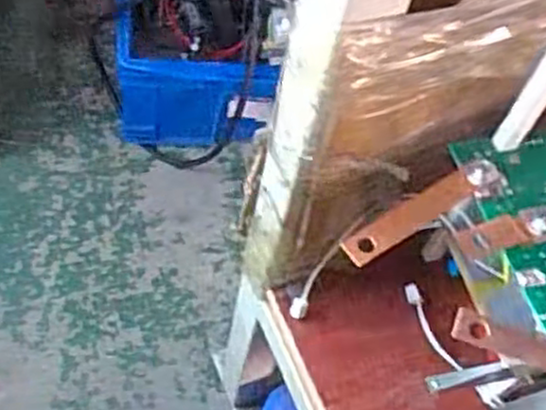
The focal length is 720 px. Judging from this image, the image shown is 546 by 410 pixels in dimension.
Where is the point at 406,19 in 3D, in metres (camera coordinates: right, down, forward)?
(0.066, -0.092, 0.359)

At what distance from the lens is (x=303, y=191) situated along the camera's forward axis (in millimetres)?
472

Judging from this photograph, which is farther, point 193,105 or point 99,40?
point 99,40

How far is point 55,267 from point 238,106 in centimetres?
37.9

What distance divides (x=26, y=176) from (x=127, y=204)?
17.6cm

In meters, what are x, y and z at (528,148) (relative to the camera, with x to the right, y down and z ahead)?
(0.165, -0.038, 0.489)

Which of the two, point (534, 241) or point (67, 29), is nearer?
point (534, 241)

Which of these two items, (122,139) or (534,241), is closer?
(534,241)

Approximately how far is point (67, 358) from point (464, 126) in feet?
2.343

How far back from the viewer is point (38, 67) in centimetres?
129.1

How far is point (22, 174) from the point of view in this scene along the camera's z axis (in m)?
1.153

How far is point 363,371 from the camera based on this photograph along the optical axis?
0.573m

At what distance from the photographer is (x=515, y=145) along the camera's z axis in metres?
0.485

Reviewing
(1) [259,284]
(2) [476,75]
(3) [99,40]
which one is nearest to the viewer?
(2) [476,75]

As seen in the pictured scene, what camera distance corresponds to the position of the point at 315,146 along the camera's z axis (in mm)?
425

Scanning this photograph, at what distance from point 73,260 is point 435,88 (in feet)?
2.573

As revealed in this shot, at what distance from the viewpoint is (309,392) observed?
564 mm

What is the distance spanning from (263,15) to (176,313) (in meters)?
0.447

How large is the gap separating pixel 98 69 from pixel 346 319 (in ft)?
2.860

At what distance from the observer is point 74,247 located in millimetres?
1100

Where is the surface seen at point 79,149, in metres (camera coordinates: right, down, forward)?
(-0.331, -0.095, 1.204)

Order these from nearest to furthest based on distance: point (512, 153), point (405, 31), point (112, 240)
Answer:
point (405, 31), point (512, 153), point (112, 240)

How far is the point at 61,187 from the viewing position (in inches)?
45.31
